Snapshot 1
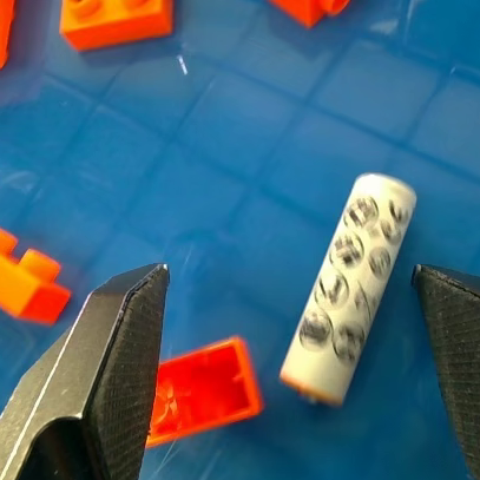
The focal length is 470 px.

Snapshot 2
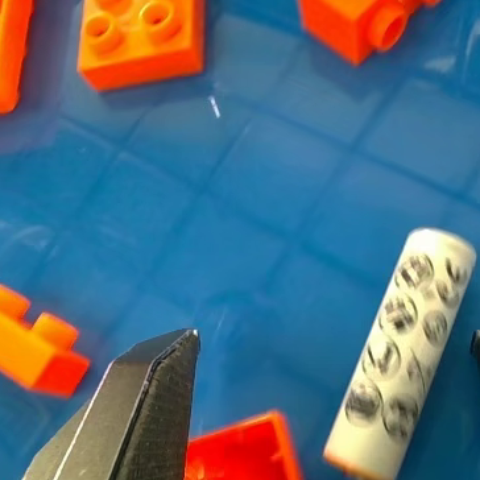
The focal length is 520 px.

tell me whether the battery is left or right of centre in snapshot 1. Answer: Right.
